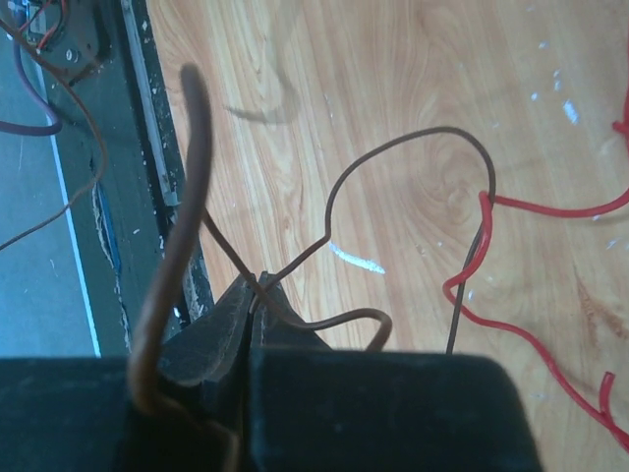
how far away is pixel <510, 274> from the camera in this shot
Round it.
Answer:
18 centimeters
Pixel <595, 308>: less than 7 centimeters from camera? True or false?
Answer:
False
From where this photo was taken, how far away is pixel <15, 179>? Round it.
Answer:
42 centimeters
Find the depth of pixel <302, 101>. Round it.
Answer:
22 centimeters
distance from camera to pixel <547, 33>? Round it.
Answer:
16 centimeters
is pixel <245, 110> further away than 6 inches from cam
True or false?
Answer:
True
